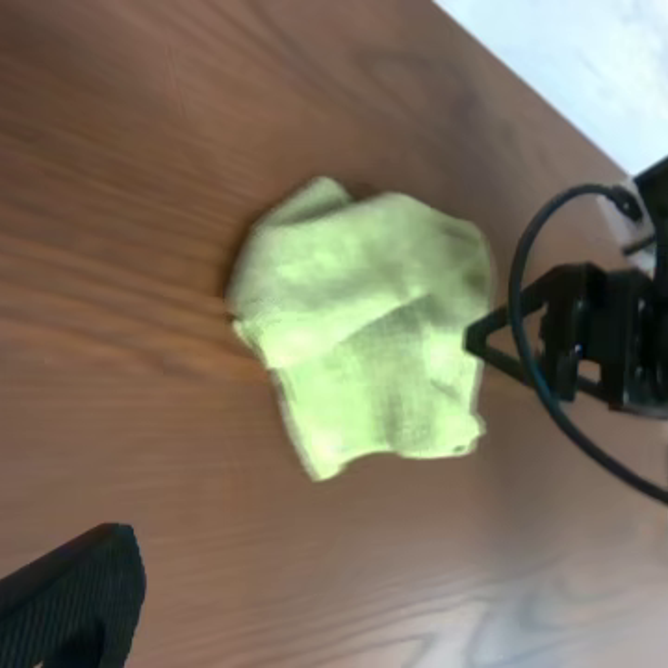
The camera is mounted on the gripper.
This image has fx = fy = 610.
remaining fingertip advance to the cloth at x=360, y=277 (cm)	25.5
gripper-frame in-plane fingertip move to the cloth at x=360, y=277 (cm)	left: 2.6 and down: 5.0
